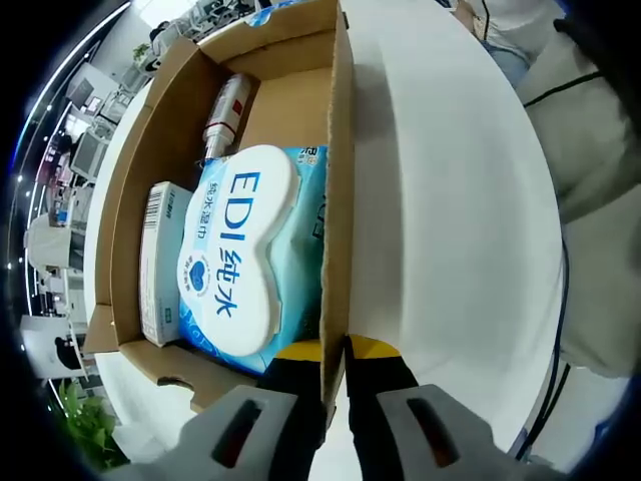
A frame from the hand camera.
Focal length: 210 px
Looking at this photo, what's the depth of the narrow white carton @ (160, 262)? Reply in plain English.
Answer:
Estimated at 0.108 meters.
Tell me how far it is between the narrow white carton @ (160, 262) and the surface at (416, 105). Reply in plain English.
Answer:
Around 0.233 meters, point to point.
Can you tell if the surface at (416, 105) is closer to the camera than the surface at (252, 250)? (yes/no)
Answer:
no
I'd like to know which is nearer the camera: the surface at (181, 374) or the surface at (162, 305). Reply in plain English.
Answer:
The surface at (181, 374) is nearer the lens.
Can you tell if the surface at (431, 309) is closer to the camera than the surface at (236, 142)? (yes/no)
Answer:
yes
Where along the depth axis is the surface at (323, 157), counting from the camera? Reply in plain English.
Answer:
0.105 meters, roughly.
